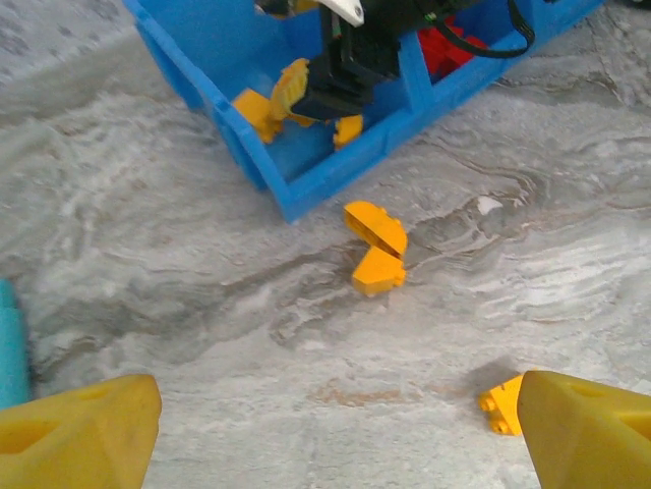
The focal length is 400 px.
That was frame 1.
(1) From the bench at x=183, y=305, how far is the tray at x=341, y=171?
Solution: The bench at x=183, y=305 and the tray at x=341, y=171 are 18.0 cm apart.
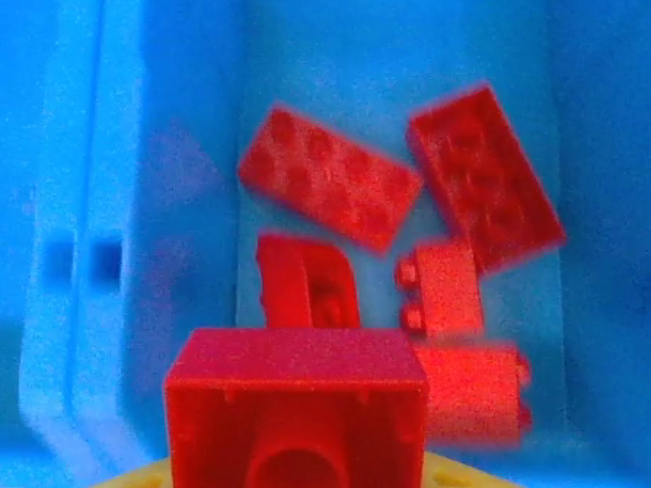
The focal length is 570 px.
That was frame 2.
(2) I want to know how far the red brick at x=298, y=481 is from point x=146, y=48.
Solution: As the crow flies, the red brick at x=298, y=481 to point x=146, y=48 is 10.6 cm.
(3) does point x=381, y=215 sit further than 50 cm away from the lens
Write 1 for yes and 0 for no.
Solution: 0
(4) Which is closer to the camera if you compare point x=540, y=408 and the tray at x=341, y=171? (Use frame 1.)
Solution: The nearer to the camera, of point x=540, y=408 and the tray at x=341, y=171, is point x=540, y=408.
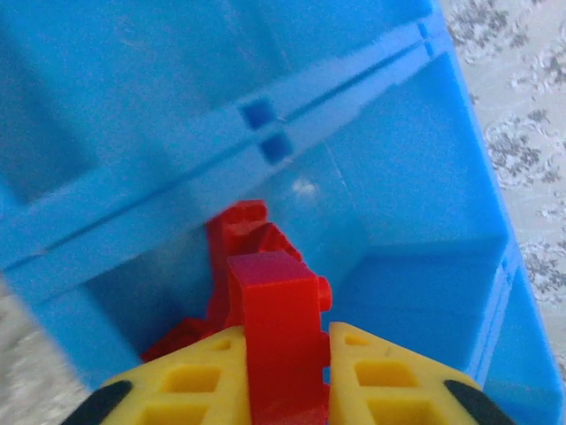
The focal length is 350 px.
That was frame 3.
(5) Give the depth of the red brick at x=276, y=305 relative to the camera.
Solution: The camera is separated from the red brick at x=276, y=305 by 7.8 cm.
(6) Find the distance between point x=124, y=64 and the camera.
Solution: From the lens, point x=124, y=64 is about 18.2 cm away.
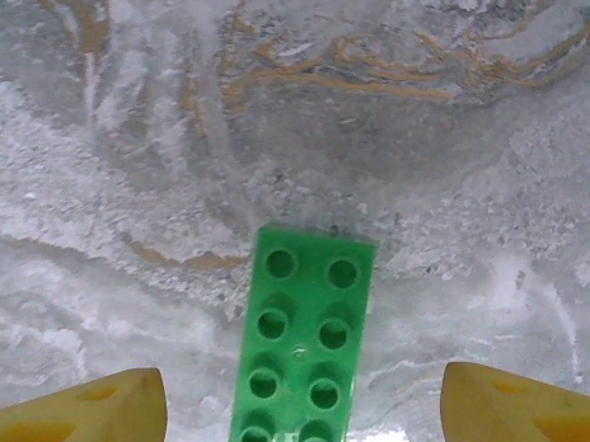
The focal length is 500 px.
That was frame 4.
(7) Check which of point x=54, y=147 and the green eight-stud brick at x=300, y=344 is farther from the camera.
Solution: Seen from the camera, of point x=54, y=147 and the green eight-stud brick at x=300, y=344 the further one is point x=54, y=147.
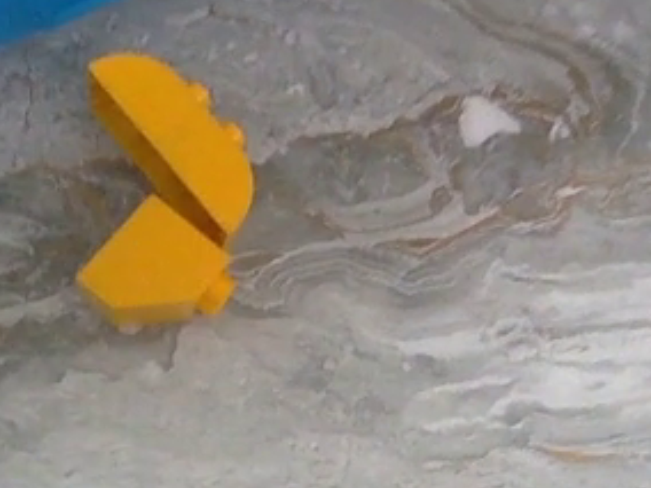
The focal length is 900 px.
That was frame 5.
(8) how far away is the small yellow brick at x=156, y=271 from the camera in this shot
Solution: The small yellow brick at x=156, y=271 appears at a camera distance of 24.2 cm.
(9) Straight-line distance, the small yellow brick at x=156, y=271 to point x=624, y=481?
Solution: Taking depth into account, the small yellow brick at x=156, y=271 and point x=624, y=481 are 16.1 cm apart.
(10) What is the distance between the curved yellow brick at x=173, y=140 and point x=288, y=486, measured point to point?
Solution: The distance of the curved yellow brick at x=173, y=140 from point x=288, y=486 is about 10.6 cm.
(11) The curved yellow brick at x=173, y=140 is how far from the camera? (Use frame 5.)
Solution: The depth of the curved yellow brick at x=173, y=140 is 25.1 cm.
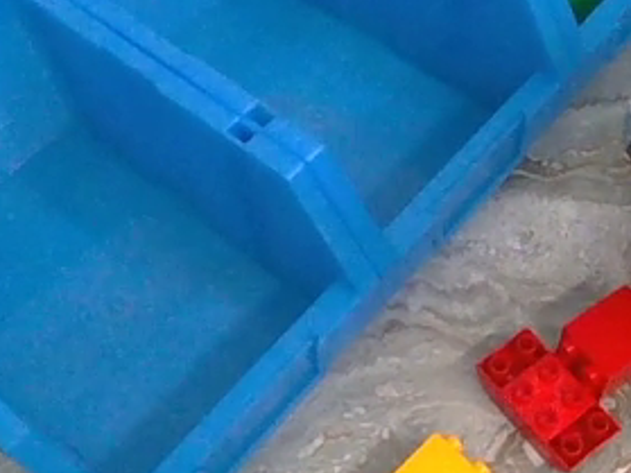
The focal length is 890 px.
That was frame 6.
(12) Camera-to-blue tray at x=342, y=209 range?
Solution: The blue tray at x=342, y=209 is at a depth of 37.3 cm.
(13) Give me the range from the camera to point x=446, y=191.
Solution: Looking through the camera, point x=446, y=191 is about 41.0 cm away.
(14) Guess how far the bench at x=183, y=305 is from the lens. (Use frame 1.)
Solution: Seen from the camera, the bench at x=183, y=305 lies at a depth of 34.8 cm.
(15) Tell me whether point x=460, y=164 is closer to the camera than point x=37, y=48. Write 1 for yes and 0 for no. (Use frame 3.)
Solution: 0
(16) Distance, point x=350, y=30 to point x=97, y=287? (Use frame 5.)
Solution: From point x=350, y=30 to point x=97, y=287 it is 13.0 cm.
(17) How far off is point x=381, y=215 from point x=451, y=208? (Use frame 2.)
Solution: The distance from point x=451, y=208 to point x=381, y=215 is 2.5 cm.
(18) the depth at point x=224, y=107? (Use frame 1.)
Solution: Point x=224, y=107 lies at roughly 29.4 cm from the camera.
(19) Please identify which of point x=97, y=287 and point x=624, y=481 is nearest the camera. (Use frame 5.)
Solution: Between point x=97, y=287 and point x=624, y=481, the one more in the foreground is point x=97, y=287.
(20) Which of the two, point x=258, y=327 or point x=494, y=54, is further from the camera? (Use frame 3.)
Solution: Given point x=258, y=327 and point x=494, y=54, the farther one from the lens is point x=494, y=54.
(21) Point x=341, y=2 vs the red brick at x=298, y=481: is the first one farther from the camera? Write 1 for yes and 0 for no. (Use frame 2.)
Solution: 1
